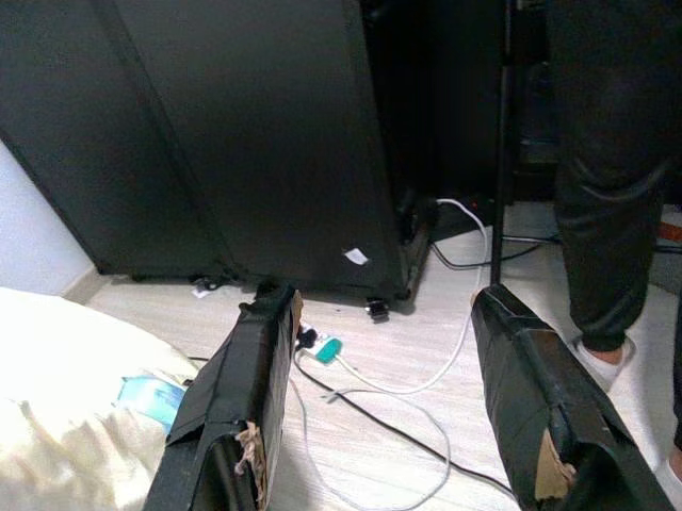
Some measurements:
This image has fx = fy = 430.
Checking the spot at pixel (x=367, y=142) against the spot at pixel (x=512, y=310), the one with less depth is the spot at pixel (x=512, y=310).
Checking the small blue packet seen at (x=150, y=397) against the spot at pixel (x=100, y=293), the one with less depth is the small blue packet seen at (x=150, y=397).
Checking the spot at pixel (x=431, y=194) against the spot at pixel (x=181, y=169), the one with less depth is the spot at pixel (x=181, y=169).
Checking the spot at pixel (x=325, y=88) against the spot at pixel (x=588, y=390), the one with less depth is the spot at pixel (x=588, y=390).
Taking depth into account, the small blue packet seen at (x=150, y=397) and the spot at pixel (x=512, y=310) are 346 millimetres apart.
The spot at pixel (x=431, y=194) and the spot at pixel (x=367, y=142) are 383 millimetres apart.
